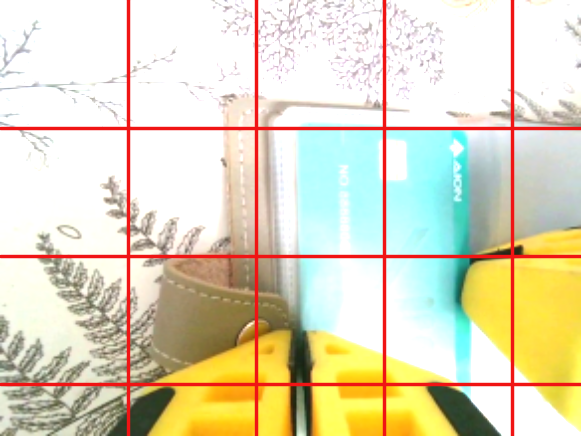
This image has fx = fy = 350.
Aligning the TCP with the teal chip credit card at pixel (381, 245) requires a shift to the right.
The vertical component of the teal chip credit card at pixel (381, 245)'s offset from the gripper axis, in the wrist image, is 2.2cm up.
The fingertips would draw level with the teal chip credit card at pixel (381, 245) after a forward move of 1.6cm.
